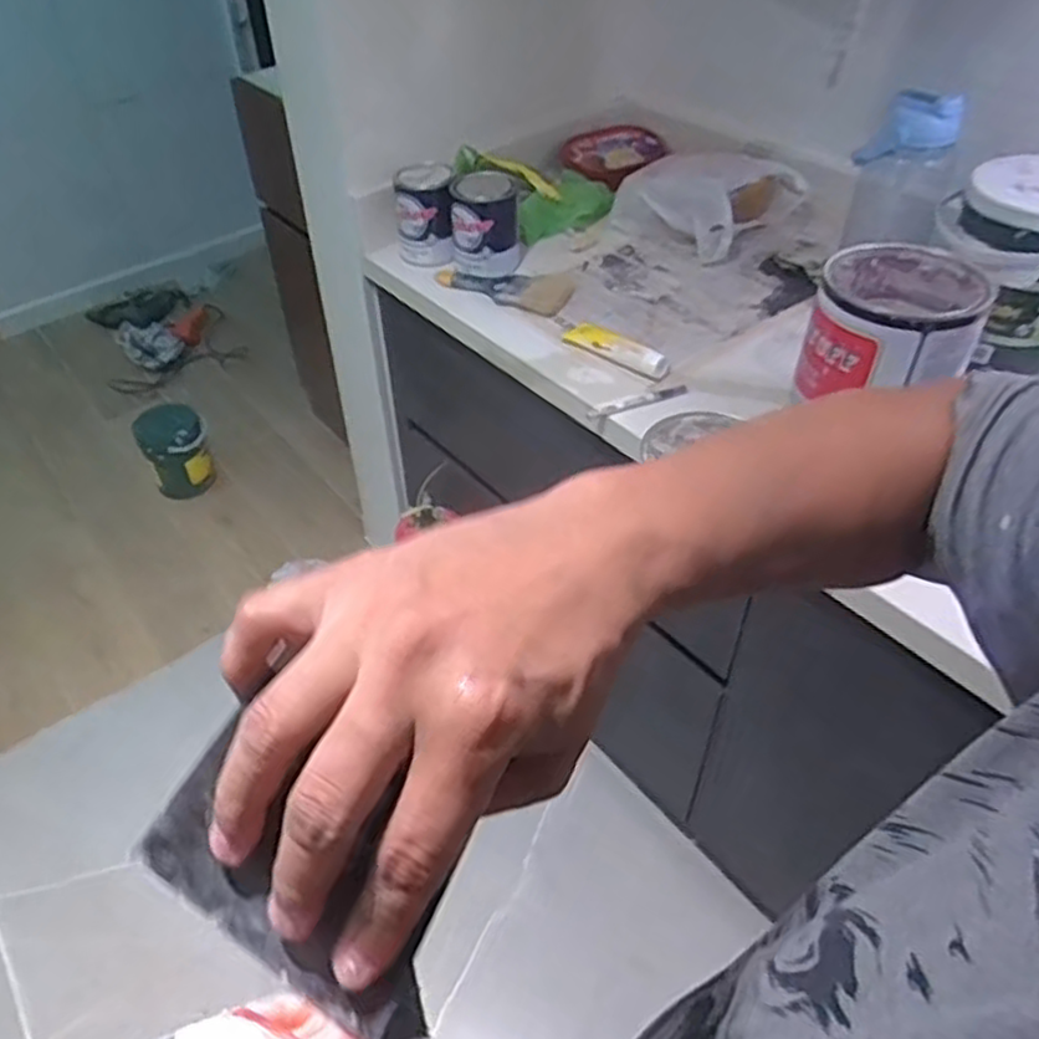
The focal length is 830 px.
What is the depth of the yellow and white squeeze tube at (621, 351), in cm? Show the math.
Endpoints: (569, 329), (667, 371)
Physical size ≈ 14.7 cm
Size in the image = sqrt((667 - 569)^2 + (371 - 329)^2) = 107 px
Depth = focal length * physical size / size in the image = 830 * 14.7 / 107 = 114.0 cm
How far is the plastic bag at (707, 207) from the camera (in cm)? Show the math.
Endpoints: (611, 209), (799, 207)
Physical size ≈ 31.4 cm
Size in the image = sqrt((799 - 611)^2 + (209 - 207)^2) = 188 px
Depth = focal length * physical size / size in the image = 830 * 31.4 / 188 = 138.6 cm
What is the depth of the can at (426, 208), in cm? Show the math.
Endpoints: (423, 162), (423, 267)
Physical size ≈ 17.4 cm
Size in the image = 267 - 162 = 105 px
Depth = focal length * physical size / size in the image = 830 * 17.4 / 105 = 137.5 cm
